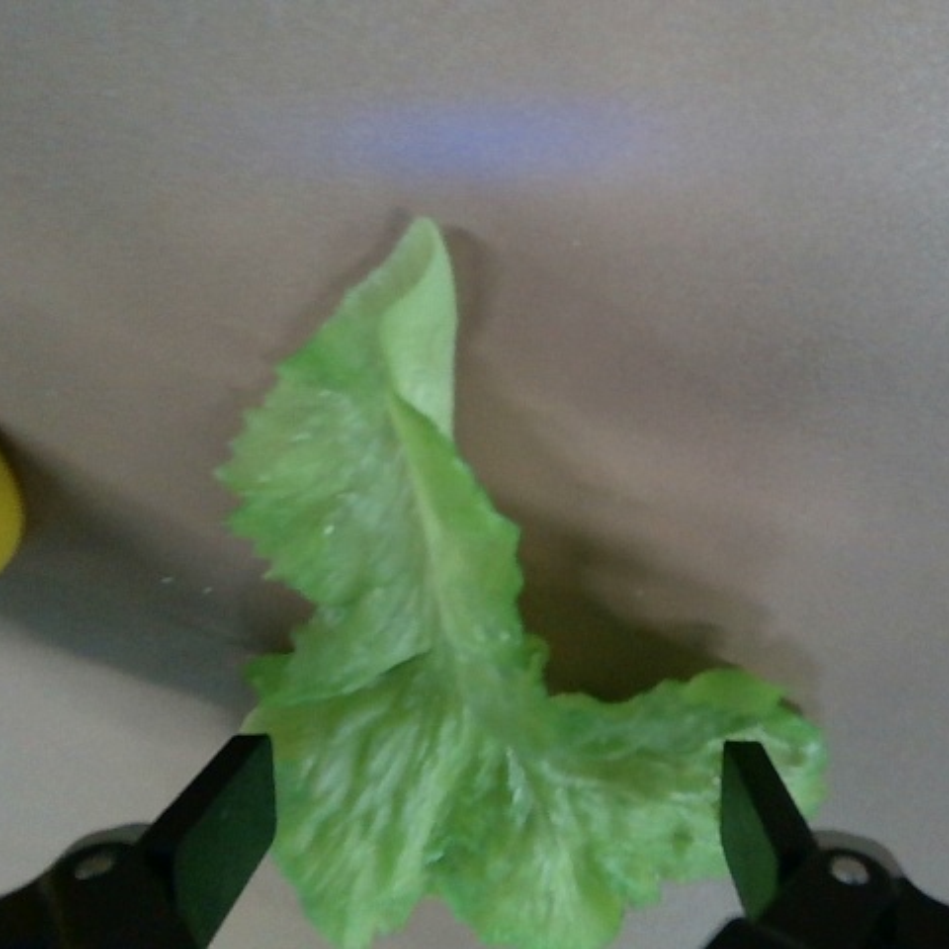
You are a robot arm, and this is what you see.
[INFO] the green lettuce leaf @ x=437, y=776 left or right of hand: Left.
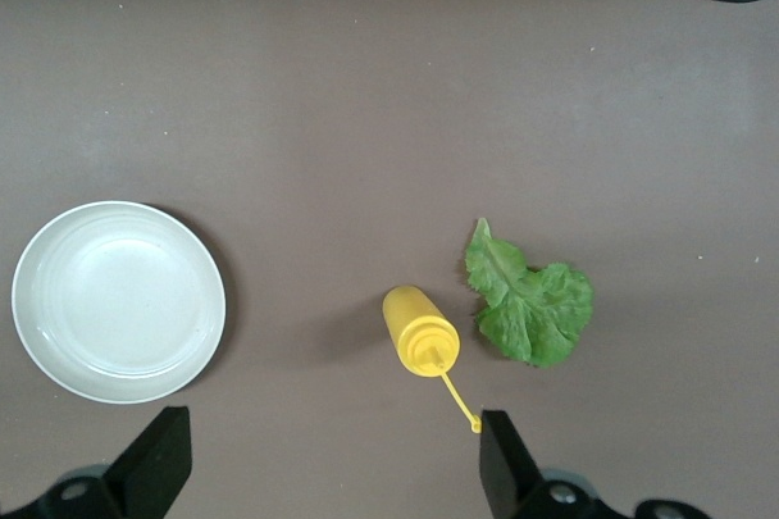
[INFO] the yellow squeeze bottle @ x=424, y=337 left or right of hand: Right.
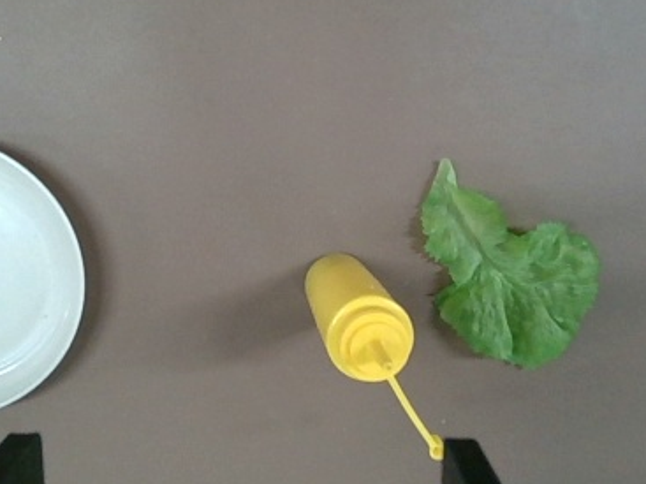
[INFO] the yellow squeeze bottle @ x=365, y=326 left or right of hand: Right.
